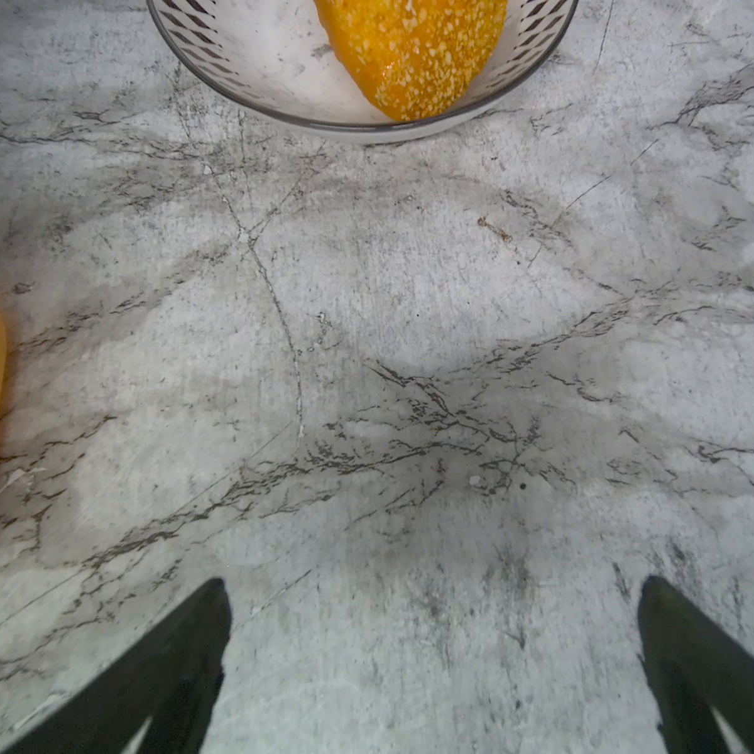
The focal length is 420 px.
- Estimate the gripper-frame move that brings the fingertips to the white patterned bowl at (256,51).
A. right 9.7 cm, up 12.8 cm, forward 20.7 cm B. left 9.7 cm, up 12.8 cm, forward 20.7 cm C. right 9.7 cm, down 12.8 cm, forward 20.7 cm D. left 9.7 cm, down 12.8 cm, forward 20.7 cm
- B
